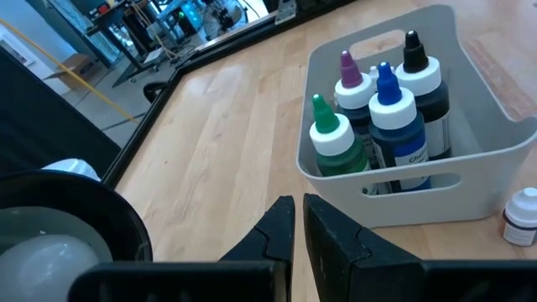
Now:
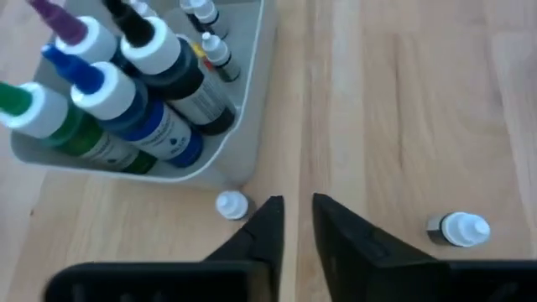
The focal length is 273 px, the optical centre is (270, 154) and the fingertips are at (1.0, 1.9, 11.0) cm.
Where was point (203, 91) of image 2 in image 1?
[441, 122]
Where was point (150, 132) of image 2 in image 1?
[418, 148]
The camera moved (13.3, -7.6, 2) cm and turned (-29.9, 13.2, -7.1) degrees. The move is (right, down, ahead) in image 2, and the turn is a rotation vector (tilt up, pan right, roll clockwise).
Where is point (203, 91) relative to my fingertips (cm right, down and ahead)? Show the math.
Same point in image 1: (441, 122)
Lens distortion: small
Corrected for the turn = (441, 122) rotated by (29.9, -13.2, 7.1) degrees = (398, -11)
Shift in x = 398 - 203 = 195 px
Pixels from centre = 398 - 270 = 128 px
Depth = (focal length × move right - pixels from centre × move ahead) / shift = (273 × 13.3 - 128 × 2) / 195 = (3630.9 - 256) / 195 = 3374.9 / 195 = 17.3 cm
Right of the camera = (x - centre x) × depth / focal length = (203 - 270) × 17.3 / 273 = -4.2 cm
Down from the camera = (y - centre y) × depth / focal length = (91 - 154) × 17.3 / 273 = -4.0 cm
Offset = (right, down, depth) - fingertips = (-4.2, -4.0, 17.3) - (1.0, 1.9, 11.0) = (-5.2, -5.9, 6.3) cm
Between the fingers? no
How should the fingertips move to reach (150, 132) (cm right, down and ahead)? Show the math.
Same point in image 1: (418, 148)
Lens distortion: small
Corrected for the turn = (418, 148) rotated by (29.9, -13.2, 7.1) degrees = (367, 15)
Shift in x = 367 - 150 = 217 px
Pixels from centre = 367 - 270 = 97 px
Depth = (focal length × move right - pixels from centre × move ahead) / shift = (273 × 13.3 - 97 × 2) / 217 = (3630.9 - 194) / 217 = 3436.9 / 217 = 15.8 cm
Right of the camera = (x - centre x) × depth / focal length = (150 - 270) × 15.8 / 273 = -6.9 cm
Down from the camera = (y - centre y) × depth / focal length = (132 - 154) × 15.8 / 273 = -1.3 cm
Offset = (right, down, depth) - fingertips = (-6.9, -1.3, 15.8) - (1.0, 1.9, 11.0) = (-7.9, -3.2, 4.8) cm
Between the fingers? no
